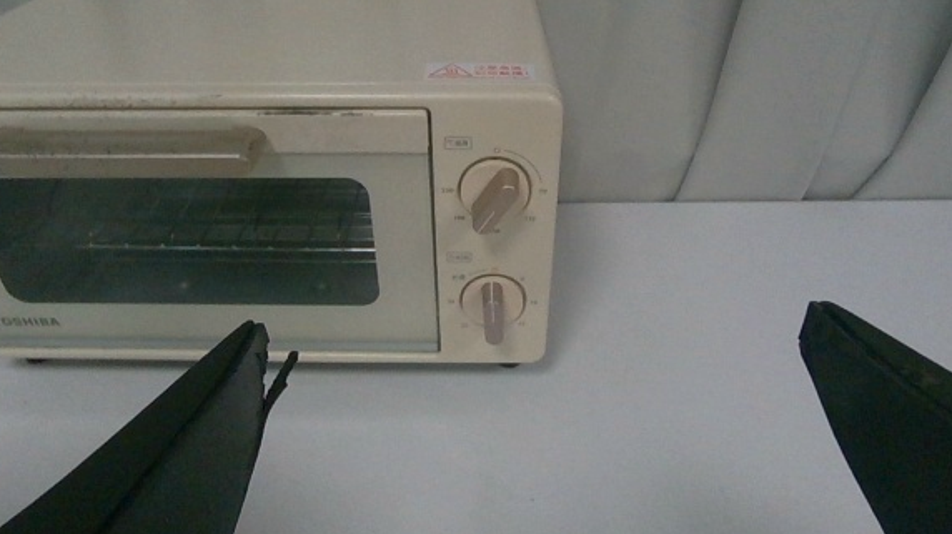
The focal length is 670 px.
How far is the handle at (x=12, y=152) in front of your fingers, counting only the gripper's forward direction? I need it in cm.
~19.3 cm

In image terms, is the handle at (x=12, y=152) left of the end effector?
Yes

